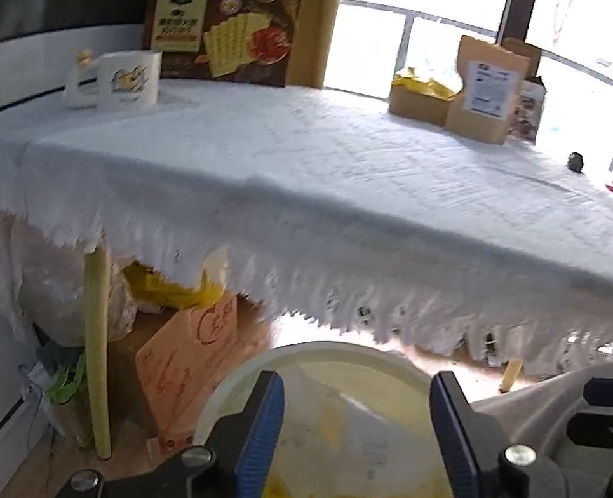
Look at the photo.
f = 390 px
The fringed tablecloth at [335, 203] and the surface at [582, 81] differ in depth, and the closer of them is the fringed tablecloth at [335, 203].
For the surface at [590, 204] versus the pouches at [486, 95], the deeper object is the pouches at [486, 95].
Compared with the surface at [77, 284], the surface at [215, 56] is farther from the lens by 6 inches.
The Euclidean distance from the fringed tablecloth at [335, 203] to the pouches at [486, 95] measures 19 inches.
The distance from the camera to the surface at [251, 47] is 29 inches.
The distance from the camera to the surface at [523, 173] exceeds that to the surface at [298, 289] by 6 inches.
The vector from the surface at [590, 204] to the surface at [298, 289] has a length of 16 inches.
